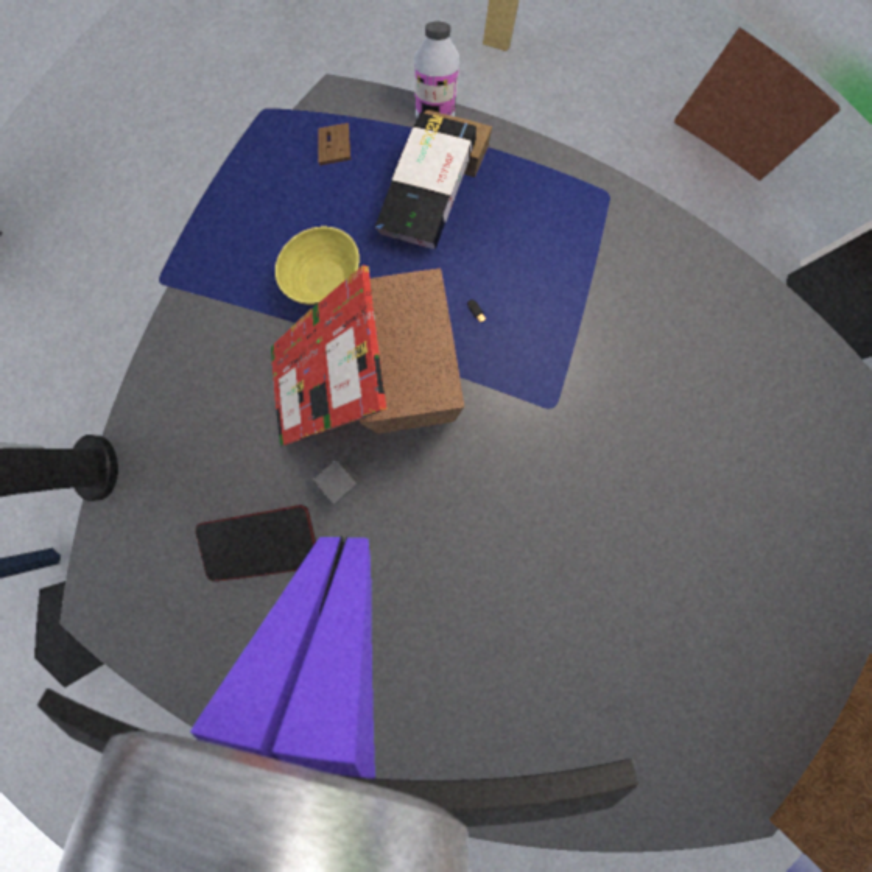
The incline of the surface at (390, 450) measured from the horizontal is 0 deg.
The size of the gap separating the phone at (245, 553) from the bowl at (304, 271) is 22.0 cm.
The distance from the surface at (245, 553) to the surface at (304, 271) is 33.8 cm.
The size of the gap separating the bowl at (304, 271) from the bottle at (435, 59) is 23.7 cm.
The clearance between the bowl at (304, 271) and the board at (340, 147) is 13.9 cm.
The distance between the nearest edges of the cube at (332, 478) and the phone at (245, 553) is 3.3 cm.
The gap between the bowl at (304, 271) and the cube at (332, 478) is 16.7 cm.
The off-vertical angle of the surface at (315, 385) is 41 deg.
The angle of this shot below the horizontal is 86 deg.
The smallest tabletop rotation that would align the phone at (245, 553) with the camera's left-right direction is 12 deg.
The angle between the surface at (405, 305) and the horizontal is 0 deg.
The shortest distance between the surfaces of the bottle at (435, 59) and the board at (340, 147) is 9.8 cm.
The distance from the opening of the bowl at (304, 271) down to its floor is 4.1 cm.
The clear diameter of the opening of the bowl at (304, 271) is 9.2 cm.
